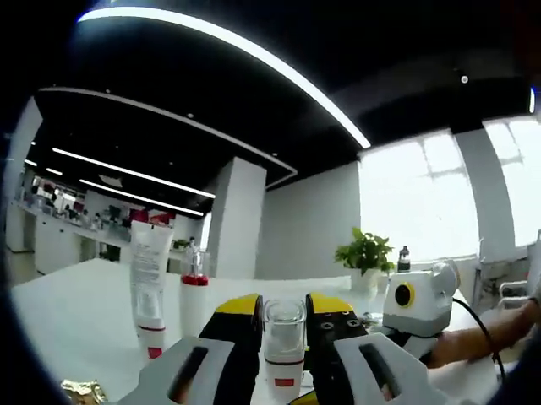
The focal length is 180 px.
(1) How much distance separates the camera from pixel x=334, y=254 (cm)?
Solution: 260.1 cm
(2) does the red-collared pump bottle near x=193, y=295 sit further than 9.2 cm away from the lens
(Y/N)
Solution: Y
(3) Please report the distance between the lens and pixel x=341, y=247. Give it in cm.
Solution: 104.7 cm
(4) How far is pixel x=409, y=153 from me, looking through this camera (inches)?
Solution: 79.9 in
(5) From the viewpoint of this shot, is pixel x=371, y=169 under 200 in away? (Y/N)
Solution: Y
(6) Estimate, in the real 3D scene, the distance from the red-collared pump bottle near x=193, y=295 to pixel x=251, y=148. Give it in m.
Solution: 2.938 m
